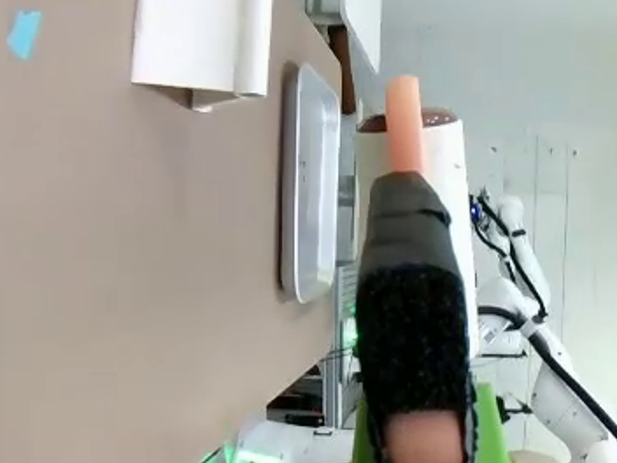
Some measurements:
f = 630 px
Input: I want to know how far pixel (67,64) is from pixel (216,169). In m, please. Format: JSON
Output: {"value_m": 0.287}
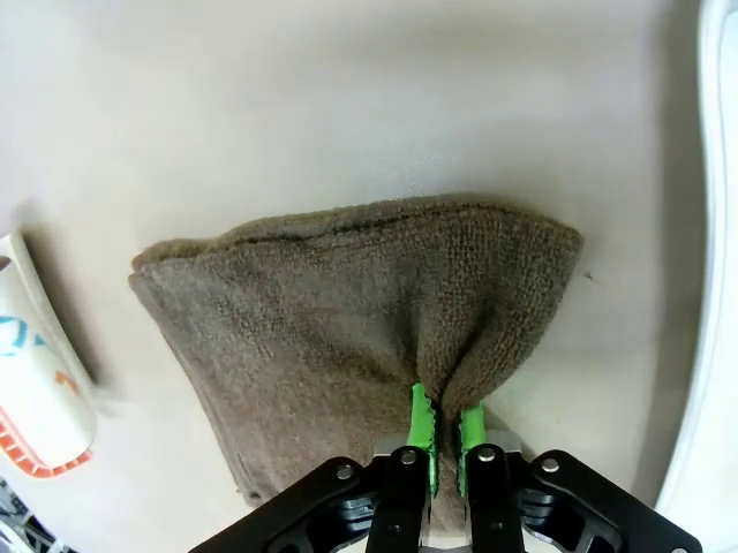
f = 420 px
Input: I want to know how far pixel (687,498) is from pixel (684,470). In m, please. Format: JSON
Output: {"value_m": 0.029}
